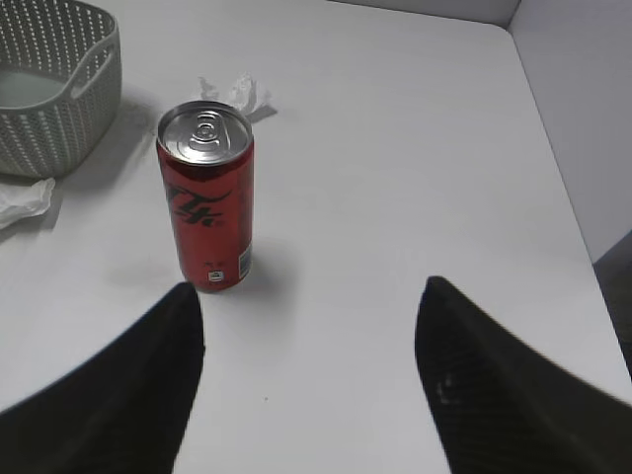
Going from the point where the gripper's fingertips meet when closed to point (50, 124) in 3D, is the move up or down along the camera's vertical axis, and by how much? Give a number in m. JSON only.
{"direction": "up", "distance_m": 0.095}

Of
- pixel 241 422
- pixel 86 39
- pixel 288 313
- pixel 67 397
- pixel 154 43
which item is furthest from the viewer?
pixel 154 43

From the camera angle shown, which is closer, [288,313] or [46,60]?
[288,313]

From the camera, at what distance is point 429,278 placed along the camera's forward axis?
0.387 metres

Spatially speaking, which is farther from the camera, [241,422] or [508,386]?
[241,422]

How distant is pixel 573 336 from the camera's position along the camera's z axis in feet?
1.275

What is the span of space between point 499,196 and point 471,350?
1.375 feet

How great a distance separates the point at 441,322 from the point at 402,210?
35.5cm

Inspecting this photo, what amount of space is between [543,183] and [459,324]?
45.2cm

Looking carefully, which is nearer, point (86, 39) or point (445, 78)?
point (86, 39)

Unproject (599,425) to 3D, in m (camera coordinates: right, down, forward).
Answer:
(0.037, 0.027, 0.064)

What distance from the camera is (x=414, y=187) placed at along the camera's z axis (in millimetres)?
474

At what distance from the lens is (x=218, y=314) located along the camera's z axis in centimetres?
36.7

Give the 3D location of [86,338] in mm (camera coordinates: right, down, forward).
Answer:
(-164, 84, 345)

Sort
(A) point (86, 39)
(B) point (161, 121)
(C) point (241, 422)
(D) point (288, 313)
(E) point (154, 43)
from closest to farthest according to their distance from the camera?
1. (B) point (161, 121)
2. (C) point (241, 422)
3. (D) point (288, 313)
4. (A) point (86, 39)
5. (E) point (154, 43)

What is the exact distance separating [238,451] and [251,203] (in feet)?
0.523

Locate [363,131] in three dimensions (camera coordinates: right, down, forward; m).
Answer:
(0.049, -0.093, 0.517)

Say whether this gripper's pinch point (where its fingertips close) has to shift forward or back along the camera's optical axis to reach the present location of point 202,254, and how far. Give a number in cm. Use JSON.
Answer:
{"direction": "forward", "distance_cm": 21.5}

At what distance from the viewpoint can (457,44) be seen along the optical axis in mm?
645

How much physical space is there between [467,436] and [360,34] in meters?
0.615

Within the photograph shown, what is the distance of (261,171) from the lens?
465mm

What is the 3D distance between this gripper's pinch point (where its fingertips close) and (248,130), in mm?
186

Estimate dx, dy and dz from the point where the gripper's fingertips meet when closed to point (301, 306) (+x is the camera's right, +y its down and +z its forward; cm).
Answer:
(-1.2, 4.3, 25.8)

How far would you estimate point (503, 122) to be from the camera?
0.551 m

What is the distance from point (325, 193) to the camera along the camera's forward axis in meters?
0.457

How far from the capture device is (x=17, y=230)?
0.395 metres

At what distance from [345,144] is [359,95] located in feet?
0.284
